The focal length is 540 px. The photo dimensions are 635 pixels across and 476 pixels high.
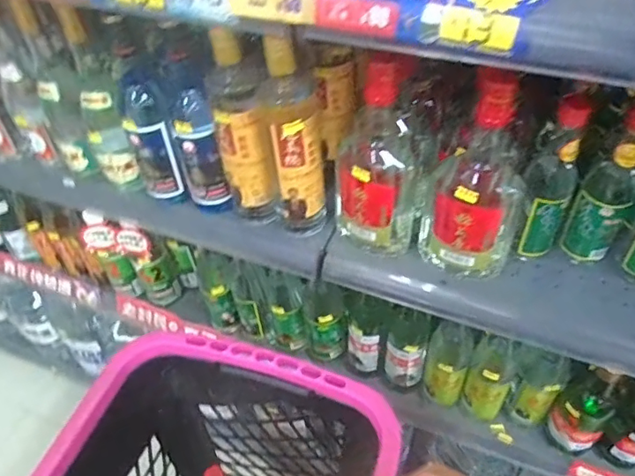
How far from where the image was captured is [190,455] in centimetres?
87.2

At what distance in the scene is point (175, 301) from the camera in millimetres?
1045

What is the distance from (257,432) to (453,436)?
333mm

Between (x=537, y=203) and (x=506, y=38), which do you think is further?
(x=537, y=203)

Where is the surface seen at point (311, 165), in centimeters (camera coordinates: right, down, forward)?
(-0.7, -8.4, 62.2)

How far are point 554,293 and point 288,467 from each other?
483mm

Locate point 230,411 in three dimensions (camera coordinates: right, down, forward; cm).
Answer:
(-12.7, 25.3, 78.6)

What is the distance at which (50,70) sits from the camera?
0.69 meters

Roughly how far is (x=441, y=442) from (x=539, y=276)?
0.40 metres

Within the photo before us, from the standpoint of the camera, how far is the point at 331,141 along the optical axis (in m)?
0.71

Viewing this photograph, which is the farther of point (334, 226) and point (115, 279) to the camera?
point (115, 279)

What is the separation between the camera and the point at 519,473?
865mm

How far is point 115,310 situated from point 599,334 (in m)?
0.88

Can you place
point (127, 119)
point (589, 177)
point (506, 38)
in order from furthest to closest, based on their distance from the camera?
point (127, 119), point (589, 177), point (506, 38)

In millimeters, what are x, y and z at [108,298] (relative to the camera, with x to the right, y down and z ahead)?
(-415, 120, 1073)

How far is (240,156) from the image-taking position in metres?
0.63

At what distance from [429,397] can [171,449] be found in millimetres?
417

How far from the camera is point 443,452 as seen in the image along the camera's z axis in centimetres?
90.1

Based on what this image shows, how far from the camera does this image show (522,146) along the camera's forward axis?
0.59 m

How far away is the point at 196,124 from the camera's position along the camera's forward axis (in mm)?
643

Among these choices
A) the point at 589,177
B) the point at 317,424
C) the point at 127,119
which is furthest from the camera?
the point at 317,424

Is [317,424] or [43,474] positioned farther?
[317,424]

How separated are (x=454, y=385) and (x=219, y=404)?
377mm
